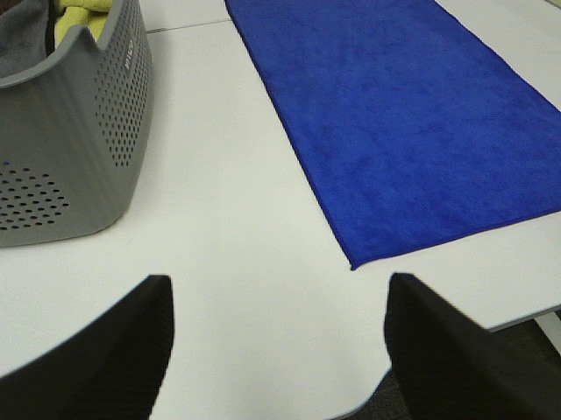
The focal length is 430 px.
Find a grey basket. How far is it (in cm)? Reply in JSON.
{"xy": [76, 111], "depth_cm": 34.5}
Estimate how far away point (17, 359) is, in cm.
36.7
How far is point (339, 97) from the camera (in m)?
0.573
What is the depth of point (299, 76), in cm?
60.2
